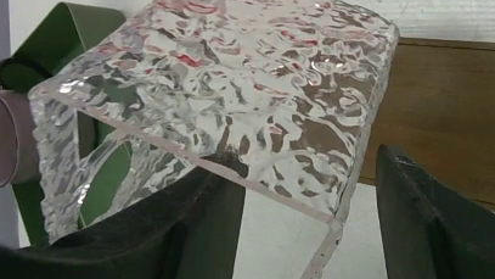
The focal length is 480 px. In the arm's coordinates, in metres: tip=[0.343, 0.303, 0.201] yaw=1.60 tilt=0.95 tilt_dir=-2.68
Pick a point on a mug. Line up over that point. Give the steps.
Mug: at (0, 140)
Going straight down, the gripper lands at: (450, 116)
Offset right in the picture ≈ -0.428 m
Offset up in the picture ≈ -0.040 m
Picture right, in the arm's axes = (cos(yaw), sin(yaw)) = (cos(1.60), sin(1.60)) = (-0.029, 1.000)
Picture up, in the arm's axes = (-sin(yaw), cos(yaw)) = (-1.000, -0.029)
Move = offset right × picture right + offset up × picture up = -0.428 × (-0.029, 1.000) + (-0.040) × (-1.000, -0.029) = (0.052, -0.427) m
New position = tip + move = (0.343, 0.303) + (0.052, -0.427) = (0.395, -0.124) m
Distance to move = √(0.052² + (-0.427)²) = 0.430 m
Lined up to begin with (within 0.02 m)? 0.430 ≥ 0.02, so no
